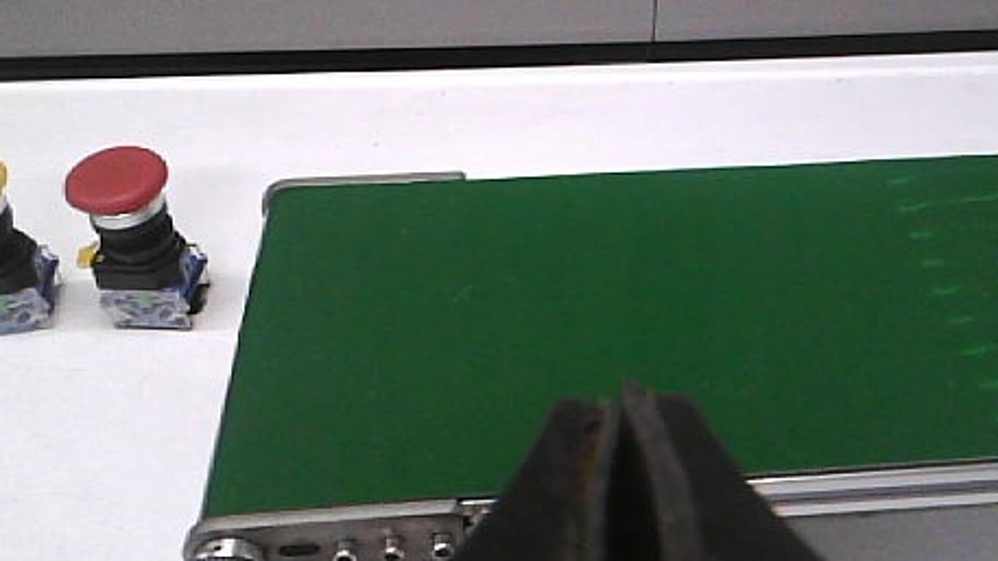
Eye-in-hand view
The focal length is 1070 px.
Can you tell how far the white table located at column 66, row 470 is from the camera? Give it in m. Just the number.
0.410
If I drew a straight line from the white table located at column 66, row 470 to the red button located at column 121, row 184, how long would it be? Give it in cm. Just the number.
11.1
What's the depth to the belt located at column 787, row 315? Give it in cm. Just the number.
38.2
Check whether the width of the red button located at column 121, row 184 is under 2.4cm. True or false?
false
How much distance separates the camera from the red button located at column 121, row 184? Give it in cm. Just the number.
42.1
